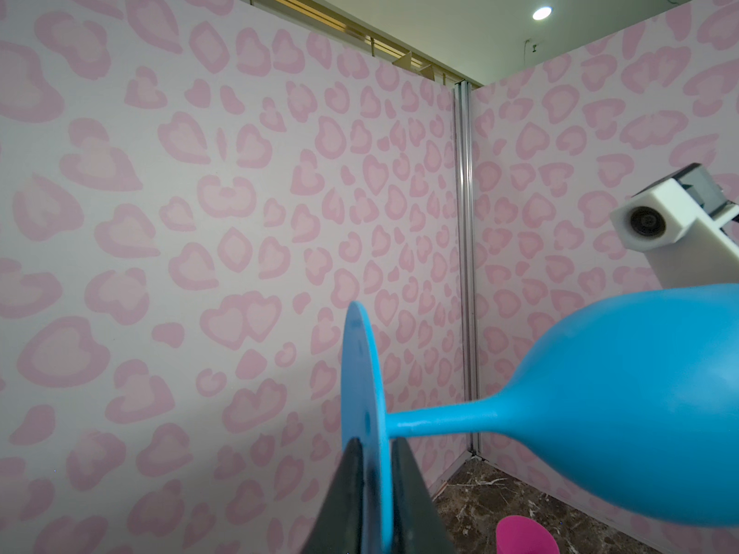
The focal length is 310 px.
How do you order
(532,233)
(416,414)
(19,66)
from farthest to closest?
(532,233) → (19,66) → (416,414)

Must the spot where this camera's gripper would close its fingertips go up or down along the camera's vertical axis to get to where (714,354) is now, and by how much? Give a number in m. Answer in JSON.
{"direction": "up", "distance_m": 0.031}

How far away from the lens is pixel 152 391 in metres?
0.399

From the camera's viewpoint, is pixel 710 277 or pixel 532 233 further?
pixel 532 233

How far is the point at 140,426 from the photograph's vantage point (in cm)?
39.1

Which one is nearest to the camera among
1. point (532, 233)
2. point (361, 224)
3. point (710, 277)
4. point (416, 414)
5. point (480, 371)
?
point (416, 414)

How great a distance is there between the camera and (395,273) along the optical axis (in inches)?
27.39

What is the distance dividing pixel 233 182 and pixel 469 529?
0.781 meters

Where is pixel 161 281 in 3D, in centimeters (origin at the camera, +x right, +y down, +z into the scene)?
(-26.8, 0.6, 40.4)

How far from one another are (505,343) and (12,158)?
3.053 ft

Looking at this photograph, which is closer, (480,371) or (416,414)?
(416,414)

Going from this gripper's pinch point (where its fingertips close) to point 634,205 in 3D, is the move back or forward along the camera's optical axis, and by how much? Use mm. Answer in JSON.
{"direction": "forward", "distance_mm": 98}

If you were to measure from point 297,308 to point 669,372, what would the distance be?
498 millimetres

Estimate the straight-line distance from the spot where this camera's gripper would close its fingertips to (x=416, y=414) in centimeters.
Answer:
1.8

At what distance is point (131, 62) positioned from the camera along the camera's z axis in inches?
14.90

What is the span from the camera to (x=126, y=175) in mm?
379

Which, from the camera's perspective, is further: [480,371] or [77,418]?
[480,371]

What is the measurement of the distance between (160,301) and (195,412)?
15.0 cm

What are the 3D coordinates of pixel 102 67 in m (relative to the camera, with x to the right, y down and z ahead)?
(-0.306, -0.226, 0.361)

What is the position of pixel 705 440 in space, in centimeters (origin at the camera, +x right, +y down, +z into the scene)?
(8.8, 4.0, 8.0)

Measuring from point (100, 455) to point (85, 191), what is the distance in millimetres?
285

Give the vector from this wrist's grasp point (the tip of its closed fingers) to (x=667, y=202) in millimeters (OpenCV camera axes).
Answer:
(170, -91, 81)

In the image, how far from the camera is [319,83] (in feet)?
1.822

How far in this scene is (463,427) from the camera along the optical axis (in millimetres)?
99

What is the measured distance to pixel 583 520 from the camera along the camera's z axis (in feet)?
2.132

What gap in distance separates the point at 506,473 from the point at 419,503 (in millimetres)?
907

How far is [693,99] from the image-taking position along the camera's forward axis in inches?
20.91
